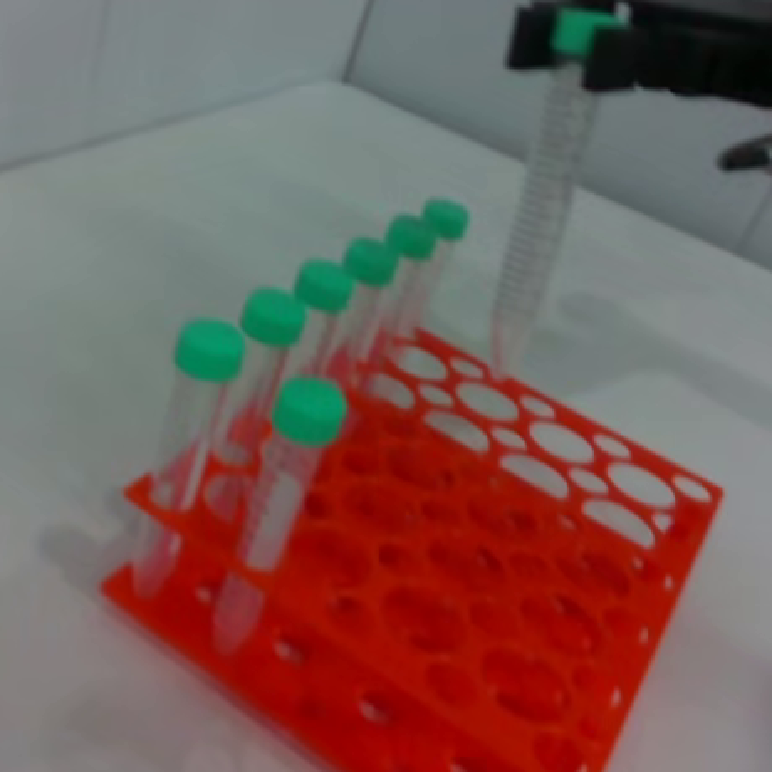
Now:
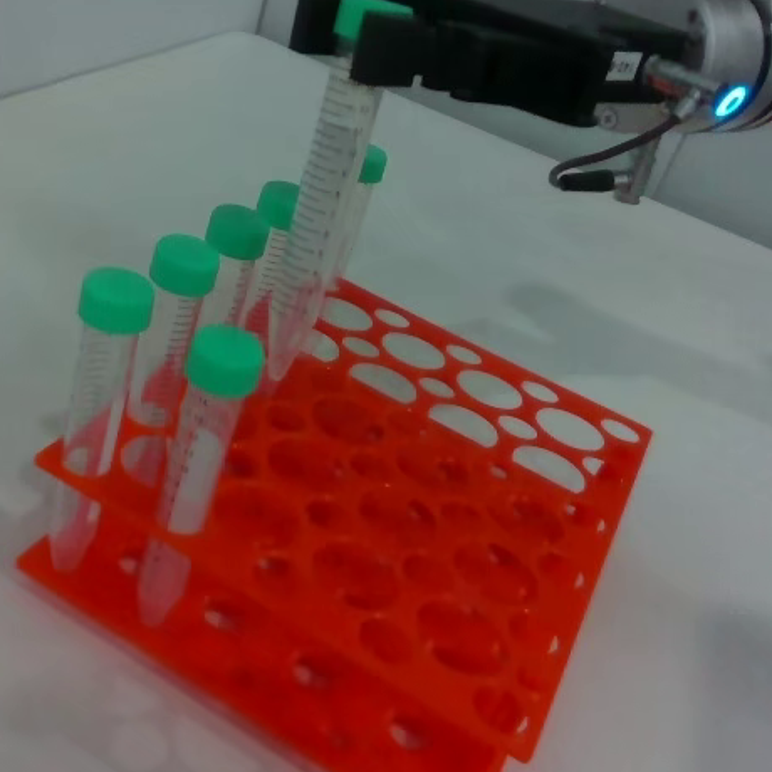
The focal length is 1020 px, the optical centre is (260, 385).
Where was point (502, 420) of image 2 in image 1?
[573, 473]
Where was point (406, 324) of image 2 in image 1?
[481, 375]
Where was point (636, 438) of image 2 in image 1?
[707, 497]
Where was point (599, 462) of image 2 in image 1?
[669, 518]
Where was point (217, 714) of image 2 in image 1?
[284, 743]
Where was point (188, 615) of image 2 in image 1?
[260, 646]
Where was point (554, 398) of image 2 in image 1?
[626, 453]
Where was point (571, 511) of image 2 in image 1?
[639, 565]
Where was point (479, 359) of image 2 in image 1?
[552, 412]
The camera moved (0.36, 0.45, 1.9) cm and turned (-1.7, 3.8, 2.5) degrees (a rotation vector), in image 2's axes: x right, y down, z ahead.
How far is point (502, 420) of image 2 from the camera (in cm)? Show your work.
Match in image 1: (573, 473)
Lens distortion: small
With the camera's turn undone = (573, 473) rotated by (1.7, -3.8, -2.5) degrees = (503, 429)
Parallax in y = 429 - 420 = 9 px, too small to triangulate
Depth ≈ 42.9 cm
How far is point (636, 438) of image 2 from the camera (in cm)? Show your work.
Match in image 1: (707, 497)
Lens distortion: small
With the camera's turn undone = (707, 497) rotated by (1.7, -3.8, -2.5) degrees = (631, 446)
Parallax in y = 446 - 438 = 8 px, too small to triangulate
Depth ≈ 45.3 cm
